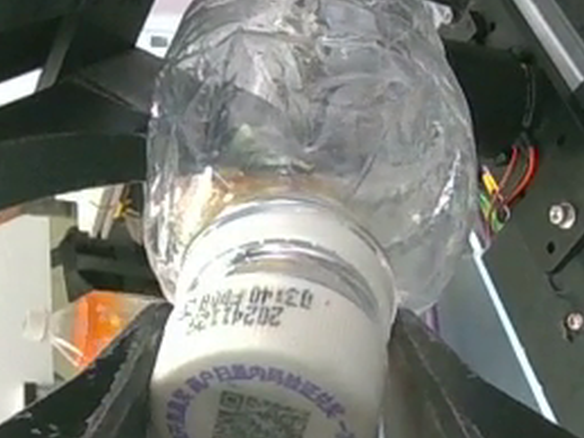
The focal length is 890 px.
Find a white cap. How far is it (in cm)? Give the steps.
Location: (269, 375)
Opposite edges: (164, 335), (386, 363)
Size in pixels = sqrt((386 - 164)^2 + (363 - 335)^2) = 224 px
Actual size ≈ 3.0 cm
Distance = focal length * actual size / size in pixels = 890 * 3.0 / 224 = 11.9 cm
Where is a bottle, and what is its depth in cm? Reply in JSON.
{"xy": [310, 138], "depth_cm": 15.7}
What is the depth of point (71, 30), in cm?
21.7
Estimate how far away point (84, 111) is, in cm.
20.9
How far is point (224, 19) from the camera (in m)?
0.180
